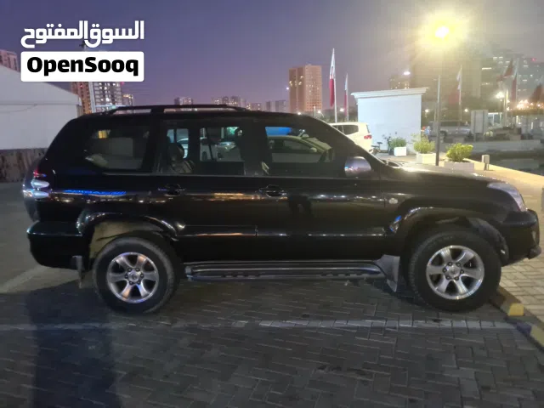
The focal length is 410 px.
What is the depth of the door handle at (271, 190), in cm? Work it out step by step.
Endpoints: (259, 192), (285, 192)
True size ~ 21.7 cm
Size in pixels = 285 - 259 = 26 px
Distance from the camera = focal length * true size / size in pixels = 410 * 21.7 / 26 = 342.2 cm
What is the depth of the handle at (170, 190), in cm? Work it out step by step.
Endpoints: (158, 190), (183, 190)
True size ~ 21.2 cm
Size in pixels = 183 - 158 = 25 px
Distance from the camera = focal length * true size / size in pixels = 410 * 21.2 / 25 = 347.7 cm
